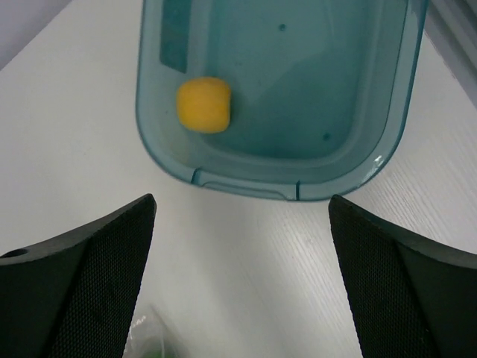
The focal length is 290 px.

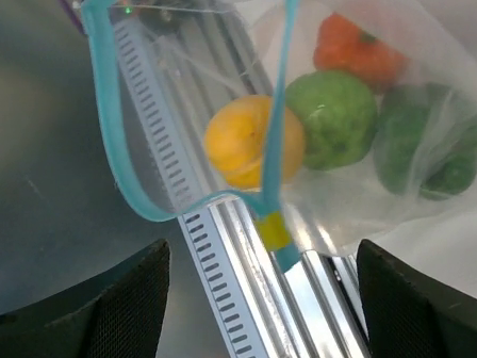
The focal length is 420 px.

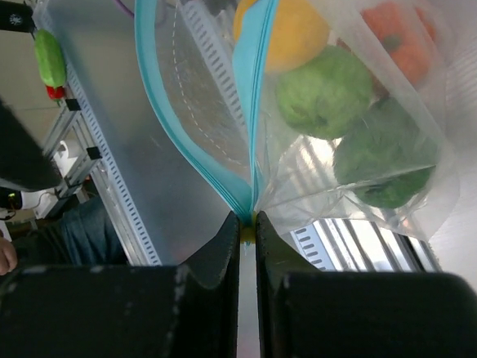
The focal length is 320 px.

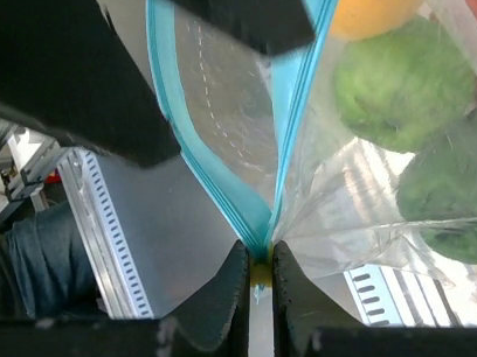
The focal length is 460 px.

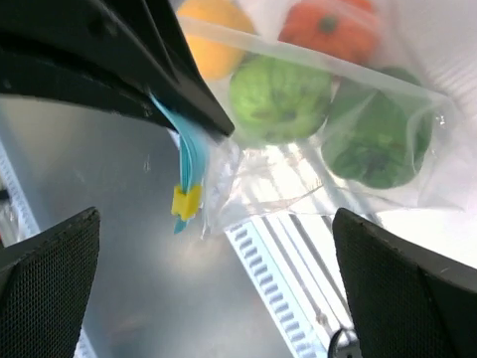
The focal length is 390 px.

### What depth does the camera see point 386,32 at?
0.345 m.

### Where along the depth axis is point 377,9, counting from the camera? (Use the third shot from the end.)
0.293 m.

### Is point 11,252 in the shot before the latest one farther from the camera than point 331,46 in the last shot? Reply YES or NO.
YES.

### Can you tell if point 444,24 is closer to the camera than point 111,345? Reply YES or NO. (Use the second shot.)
NO.

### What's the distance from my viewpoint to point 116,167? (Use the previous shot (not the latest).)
0.671 m.

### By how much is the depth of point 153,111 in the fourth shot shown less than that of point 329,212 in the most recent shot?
0.258 m.

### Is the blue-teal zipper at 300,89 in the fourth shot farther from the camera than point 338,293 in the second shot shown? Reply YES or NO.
NO.

